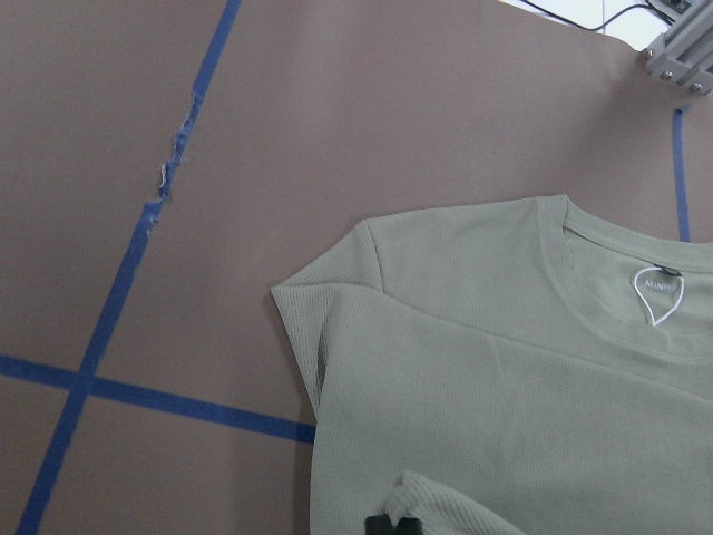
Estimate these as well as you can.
What depth does the camera see the surface at (539,198) at, in cm? Just the number.
40.0

the depth at the surface at (61,318), in cm? Just the number.
29.0

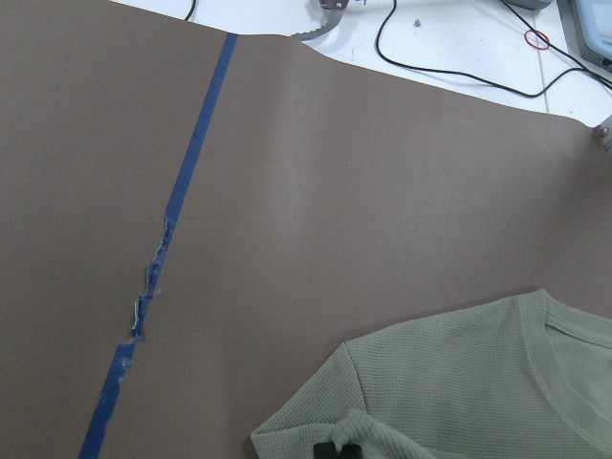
What depth does the camera see the surface at (174,392) at, in cm? Just the number.
26.3

the depth at the surface at (436,144), in cm? Just the number.
39.3

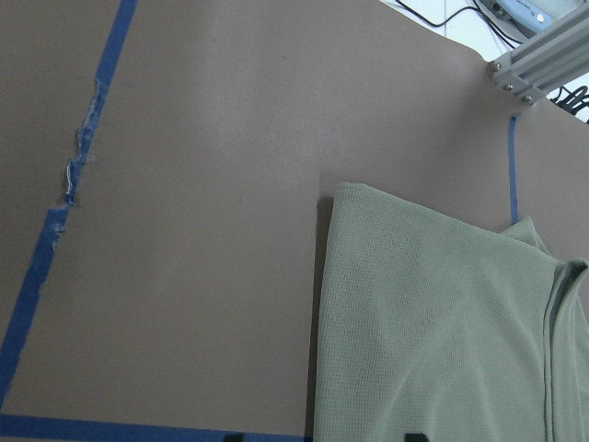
What depth does the camera see the surface at (28,50) at, in cm? Just the number.
25.9

the depth at the surface at (463,299), in cm? Just the number.
37.6

